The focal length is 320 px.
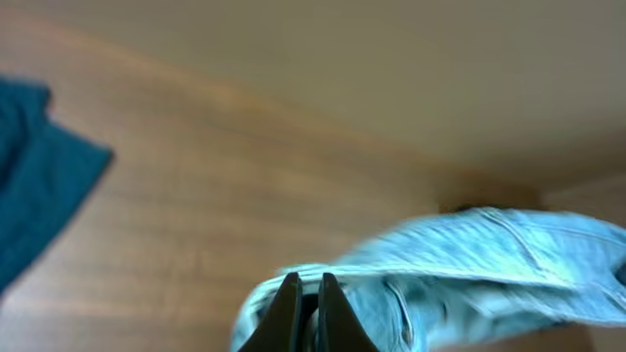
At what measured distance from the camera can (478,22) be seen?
0.433m

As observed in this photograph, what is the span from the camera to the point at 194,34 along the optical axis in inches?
18.39

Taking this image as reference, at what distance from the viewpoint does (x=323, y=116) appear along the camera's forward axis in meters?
0.622

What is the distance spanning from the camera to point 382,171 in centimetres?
63.9

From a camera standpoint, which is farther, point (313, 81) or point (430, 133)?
point (430, 133)

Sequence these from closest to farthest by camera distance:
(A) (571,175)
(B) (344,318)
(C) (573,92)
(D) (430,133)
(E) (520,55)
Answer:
(B) (344,318)
(E) (520,55)
(C) (573,92)
(D) (430,133)
(A) (571,175)

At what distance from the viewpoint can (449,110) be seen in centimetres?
60.9

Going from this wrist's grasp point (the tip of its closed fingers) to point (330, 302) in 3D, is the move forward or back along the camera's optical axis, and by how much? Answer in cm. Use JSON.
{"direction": "back", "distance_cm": 2.2}

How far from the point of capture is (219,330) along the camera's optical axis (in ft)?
1.290

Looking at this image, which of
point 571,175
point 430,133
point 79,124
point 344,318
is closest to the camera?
point 344,318

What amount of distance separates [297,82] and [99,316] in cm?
43.3

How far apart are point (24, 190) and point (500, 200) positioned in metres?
0.906

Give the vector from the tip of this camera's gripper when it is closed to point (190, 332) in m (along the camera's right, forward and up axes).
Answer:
(-0.148, 0.283, -0.154)

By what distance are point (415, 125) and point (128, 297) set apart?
1.869ft

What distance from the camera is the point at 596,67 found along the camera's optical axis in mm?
499

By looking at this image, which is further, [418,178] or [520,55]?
[418,178]

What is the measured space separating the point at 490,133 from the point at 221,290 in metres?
0.608

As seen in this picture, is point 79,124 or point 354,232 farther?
point 354,232

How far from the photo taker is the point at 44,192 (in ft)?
1.187

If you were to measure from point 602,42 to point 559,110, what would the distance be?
0.161m

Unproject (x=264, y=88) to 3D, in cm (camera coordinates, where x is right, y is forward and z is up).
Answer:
(-8.9, 56.8, 15.8)

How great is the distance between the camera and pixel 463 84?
0.542 m

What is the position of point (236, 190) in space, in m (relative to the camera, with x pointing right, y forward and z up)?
(-0.118, 0.480, -0.020)

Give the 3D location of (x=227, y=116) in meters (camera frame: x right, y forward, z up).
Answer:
(-0.143, 0.524, 0.099)

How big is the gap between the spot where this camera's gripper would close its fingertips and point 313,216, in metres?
0.429

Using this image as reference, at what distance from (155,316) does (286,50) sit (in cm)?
40.6

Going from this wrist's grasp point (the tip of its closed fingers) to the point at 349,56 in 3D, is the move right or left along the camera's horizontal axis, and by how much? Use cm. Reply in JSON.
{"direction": "right", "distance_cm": 5.7}
